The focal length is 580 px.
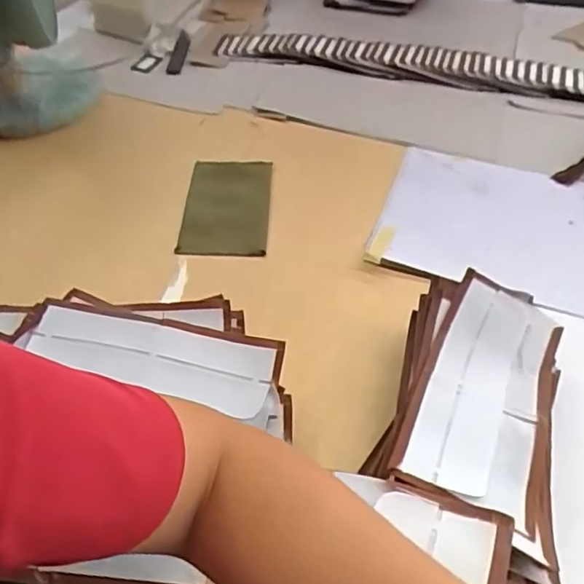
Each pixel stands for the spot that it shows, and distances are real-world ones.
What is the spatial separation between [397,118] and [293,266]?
1.442 feet

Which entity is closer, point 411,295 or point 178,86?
point 411,295

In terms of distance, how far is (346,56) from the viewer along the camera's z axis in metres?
0.97

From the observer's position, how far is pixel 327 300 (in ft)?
2.10

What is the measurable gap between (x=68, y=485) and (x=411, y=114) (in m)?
0.89

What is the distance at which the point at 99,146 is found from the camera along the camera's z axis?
813 millimetres

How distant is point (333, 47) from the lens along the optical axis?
99.1cm

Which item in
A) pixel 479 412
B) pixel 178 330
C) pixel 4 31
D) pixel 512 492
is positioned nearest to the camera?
pixel 512 492

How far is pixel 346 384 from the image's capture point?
1.910ft

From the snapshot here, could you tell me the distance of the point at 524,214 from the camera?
29.65 inches

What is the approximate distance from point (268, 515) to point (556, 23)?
3.866 feet

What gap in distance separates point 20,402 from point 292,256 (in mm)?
497

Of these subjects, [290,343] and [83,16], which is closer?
[290,343]

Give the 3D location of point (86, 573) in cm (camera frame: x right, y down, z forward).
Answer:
(-15.3, 20.9, 43.4)

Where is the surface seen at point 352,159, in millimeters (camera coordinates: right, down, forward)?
(87, -191, 843)

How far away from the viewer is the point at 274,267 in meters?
0.68

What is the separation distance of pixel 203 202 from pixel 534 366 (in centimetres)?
44.7

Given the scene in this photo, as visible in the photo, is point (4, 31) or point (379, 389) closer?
point (379, 389)

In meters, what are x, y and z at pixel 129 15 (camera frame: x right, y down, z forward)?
(-0.286, -0.486, 1.026)

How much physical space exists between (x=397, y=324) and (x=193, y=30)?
84.3 cm

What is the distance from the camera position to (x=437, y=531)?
0.34 metres

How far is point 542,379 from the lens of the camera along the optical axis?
51.4 centimetres

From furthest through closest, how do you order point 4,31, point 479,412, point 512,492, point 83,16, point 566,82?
point 83,16 > point 566,82 > point 4,31 > point 479,412 > point 512,492
